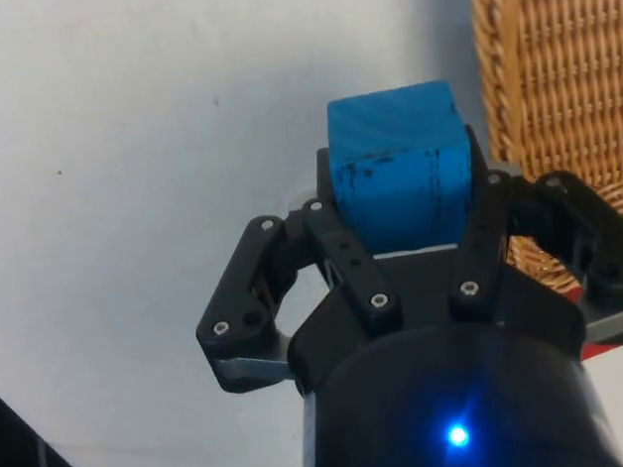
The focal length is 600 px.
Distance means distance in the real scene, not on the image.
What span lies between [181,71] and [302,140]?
0.266 ft

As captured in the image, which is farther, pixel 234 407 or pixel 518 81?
pixel 234 407

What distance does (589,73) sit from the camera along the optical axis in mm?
335

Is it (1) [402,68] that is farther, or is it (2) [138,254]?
(2) [138,254]

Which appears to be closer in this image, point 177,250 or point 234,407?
point 177,250

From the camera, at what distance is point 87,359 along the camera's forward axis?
20.23 inches

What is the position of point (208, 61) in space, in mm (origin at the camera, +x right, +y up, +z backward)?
(-57, 95, -340)

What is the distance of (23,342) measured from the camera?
498mm

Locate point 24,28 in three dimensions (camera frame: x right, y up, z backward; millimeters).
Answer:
(-152, 109, -326)

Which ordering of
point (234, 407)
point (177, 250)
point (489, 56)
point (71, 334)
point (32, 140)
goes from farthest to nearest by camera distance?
point (234, 407)
point (71, 334)
point (177, 250)
point (32, 140)
point (489, 56)

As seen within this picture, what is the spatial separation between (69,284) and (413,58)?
0.295 m

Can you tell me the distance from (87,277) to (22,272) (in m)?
0.046

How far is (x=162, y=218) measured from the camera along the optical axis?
41.3cm

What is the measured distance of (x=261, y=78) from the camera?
1.138 ft

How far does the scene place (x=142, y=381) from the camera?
53.6 cm

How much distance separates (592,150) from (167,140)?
25.7 cm

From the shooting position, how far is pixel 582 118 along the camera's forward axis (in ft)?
1.154

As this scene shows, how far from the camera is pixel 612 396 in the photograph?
559 mm

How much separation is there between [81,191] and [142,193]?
3.9cm

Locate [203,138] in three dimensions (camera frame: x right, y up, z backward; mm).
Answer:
(-66, 58, -372)

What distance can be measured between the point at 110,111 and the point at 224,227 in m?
0.107

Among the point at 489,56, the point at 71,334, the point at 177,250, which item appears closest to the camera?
the point at 489,56

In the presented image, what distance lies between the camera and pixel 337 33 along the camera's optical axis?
0.330 meters
